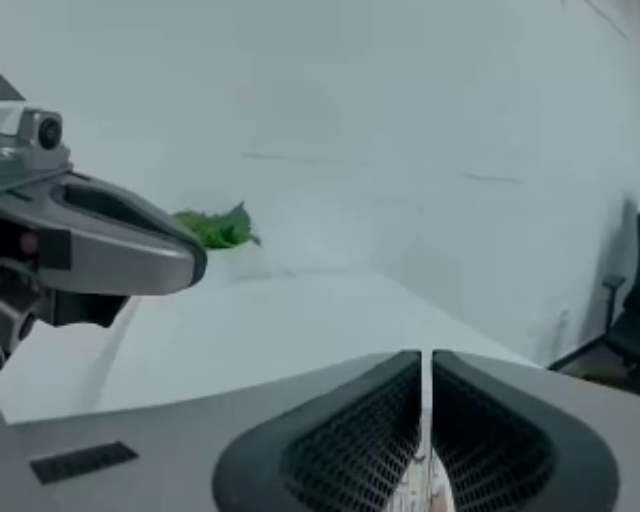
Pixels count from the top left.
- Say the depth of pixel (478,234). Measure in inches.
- around 41.8 inches
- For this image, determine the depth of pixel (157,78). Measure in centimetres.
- around 70.2 centimetres
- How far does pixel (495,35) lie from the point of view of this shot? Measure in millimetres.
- around 875 millimetres
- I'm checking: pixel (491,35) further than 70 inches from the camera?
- no
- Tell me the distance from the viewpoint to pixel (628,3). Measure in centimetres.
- around 101.9 centimetres
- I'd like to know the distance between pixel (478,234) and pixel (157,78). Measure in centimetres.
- around 107.2 centimetres
